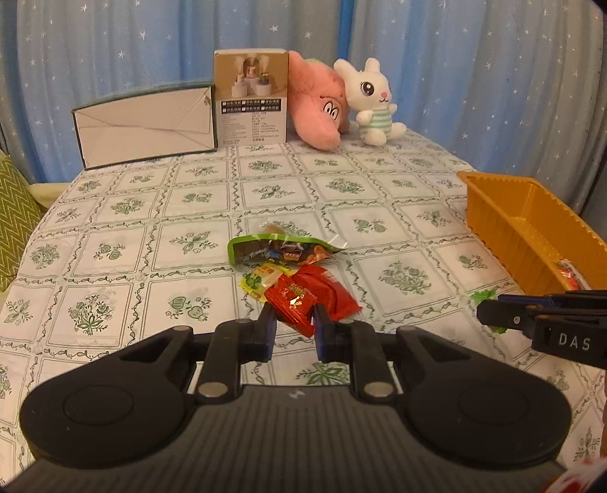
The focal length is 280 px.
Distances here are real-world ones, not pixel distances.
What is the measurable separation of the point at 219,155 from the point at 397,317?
0.397 metres

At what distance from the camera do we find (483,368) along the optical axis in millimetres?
60

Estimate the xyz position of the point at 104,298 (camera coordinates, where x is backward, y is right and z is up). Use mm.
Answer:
(-219, -180, -55)

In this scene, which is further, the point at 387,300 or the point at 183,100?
the point at 183,100

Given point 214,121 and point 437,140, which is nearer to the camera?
point 214,121

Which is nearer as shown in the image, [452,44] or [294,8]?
[294,8]

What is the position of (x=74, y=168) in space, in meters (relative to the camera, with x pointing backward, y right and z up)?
(-0.841, -0.874, 0.284)

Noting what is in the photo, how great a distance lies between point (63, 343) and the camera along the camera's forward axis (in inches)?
6.76

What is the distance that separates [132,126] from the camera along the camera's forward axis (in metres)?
0.413

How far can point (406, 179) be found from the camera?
0.428m

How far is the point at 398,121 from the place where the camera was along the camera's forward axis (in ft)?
2.544

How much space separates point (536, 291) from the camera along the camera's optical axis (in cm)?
22.0

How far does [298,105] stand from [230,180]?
0.233m

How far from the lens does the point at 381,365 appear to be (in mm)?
71

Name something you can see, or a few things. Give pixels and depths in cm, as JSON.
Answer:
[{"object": "yellow sweet", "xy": [262, 279], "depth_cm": 24.0}, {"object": "pink plush", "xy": [314, 109], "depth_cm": 49.6}, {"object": "small red packet", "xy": [294, 303], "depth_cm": 14.0}, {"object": "green pouch", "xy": [280, 249], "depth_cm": 25.4}, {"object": "white rabbit", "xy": [374, 102], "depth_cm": 49.2}, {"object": "tablecloth", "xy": [126, 197], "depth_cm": 35.0}]

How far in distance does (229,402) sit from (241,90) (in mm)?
504

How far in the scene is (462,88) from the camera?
692 mm

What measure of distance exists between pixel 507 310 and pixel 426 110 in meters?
0.811
